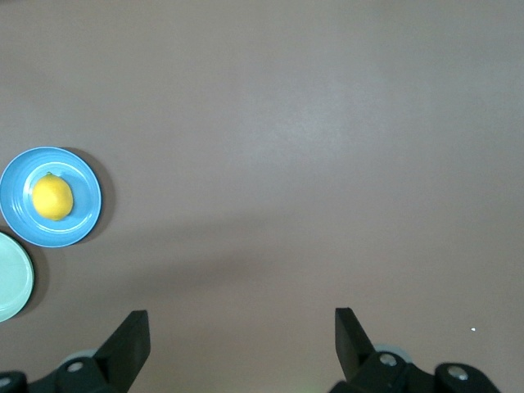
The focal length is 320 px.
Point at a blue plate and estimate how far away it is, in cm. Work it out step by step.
Location: (24, 171)
Edges: (50, 146), (50, 246)
Span in the image = 246 - 146 = 100 px
Physical span: about 19.7 cm
Depth = focal length * physical span / span in the image = 320 * 19.7 / 100 = 63.0 cm
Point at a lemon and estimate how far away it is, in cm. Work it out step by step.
Location: (51, 196)
Edges: (37, 182), (68, 213)
Span in the image = sqrt((68 - 37)^2 + (213 - 182)^2) = 44 px
Physical span: about 7.7 cm
Depth = focal length * physical span / span in the image = 320 * 7.7 / 44 = 56.0 cm
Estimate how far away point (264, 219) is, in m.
0.643
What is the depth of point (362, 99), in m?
0.620
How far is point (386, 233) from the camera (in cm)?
64.7
